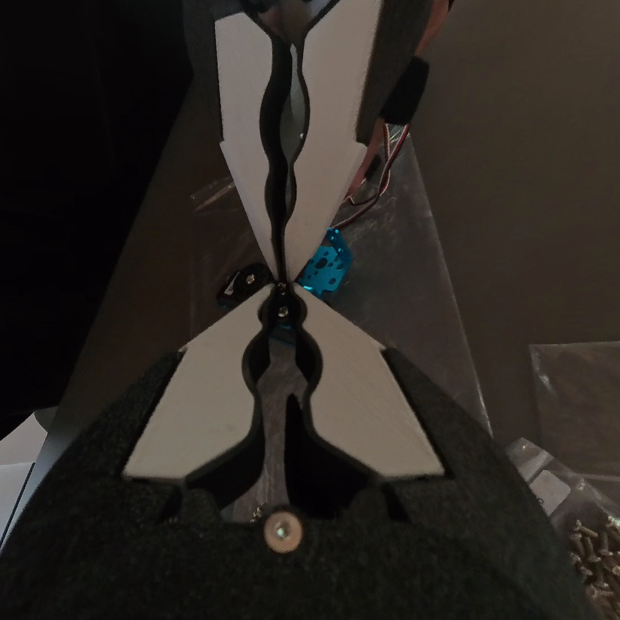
So which is further, the spot at pixel (199, 289) or the bracket at (323, 266)?
the spot at pixel (199, 289)
So which is further, the spot at pixel (43, 313) or the spot at pixel (278, 408)?
the spot at pixel (43, 313)
So which is further, the spot at pixel (212, 212) or the spot at pixel (358, 322)?
the spot at pixel (212, 212)
Find the depth of the spot at pixel (447, 46). I need it in centimetres.
21.9 cm
What's the z-distance of the spot at pixel (378, 182) from the camera in centimetres?
21.0 cm
